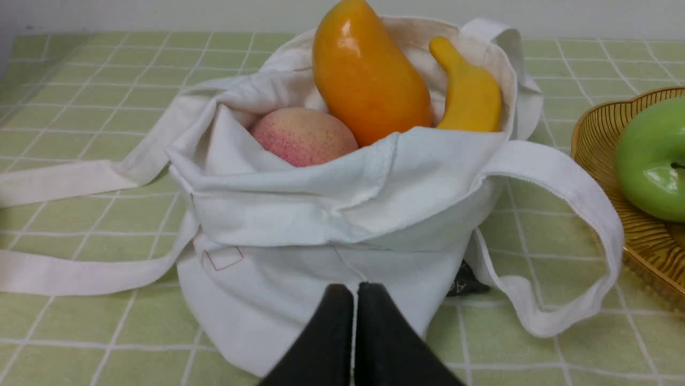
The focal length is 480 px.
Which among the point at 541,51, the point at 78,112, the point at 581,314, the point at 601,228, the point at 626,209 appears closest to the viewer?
the point at 601,228

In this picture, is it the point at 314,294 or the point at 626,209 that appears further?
the point at 626,209

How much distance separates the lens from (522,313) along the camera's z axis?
0.259 metres

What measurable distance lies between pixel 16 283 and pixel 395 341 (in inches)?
11.39

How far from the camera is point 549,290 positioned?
289 mm

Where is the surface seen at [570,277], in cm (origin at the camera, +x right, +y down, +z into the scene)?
(13.8, 4.8, 29.7)

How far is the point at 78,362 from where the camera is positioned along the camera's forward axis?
0.253 m

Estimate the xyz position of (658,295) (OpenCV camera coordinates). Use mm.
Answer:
(185, 57, 287)

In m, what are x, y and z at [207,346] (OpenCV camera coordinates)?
(-0.073, 0.079, 0.259)

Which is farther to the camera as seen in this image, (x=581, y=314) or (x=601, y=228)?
(x=581, y=314)

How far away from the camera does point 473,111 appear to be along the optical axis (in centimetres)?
26.4

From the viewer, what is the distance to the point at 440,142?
220 millimetres

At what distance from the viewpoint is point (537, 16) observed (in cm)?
55.3

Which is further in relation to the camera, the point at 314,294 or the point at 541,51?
the point at 541,51

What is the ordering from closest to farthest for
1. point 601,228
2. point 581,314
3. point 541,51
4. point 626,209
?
1. point 601,228
2. point 581,314
3. point 626,209
4. point 541,51

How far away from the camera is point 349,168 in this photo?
0.692 ft

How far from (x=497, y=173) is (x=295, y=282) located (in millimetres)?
107

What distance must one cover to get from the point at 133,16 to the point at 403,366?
0.598 meters

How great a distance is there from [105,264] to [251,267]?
0.123 m

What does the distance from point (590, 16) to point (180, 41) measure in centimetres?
46.6

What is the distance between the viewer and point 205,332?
245 millimetres

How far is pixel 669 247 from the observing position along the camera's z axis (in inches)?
12.11

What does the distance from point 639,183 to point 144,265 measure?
310 mm
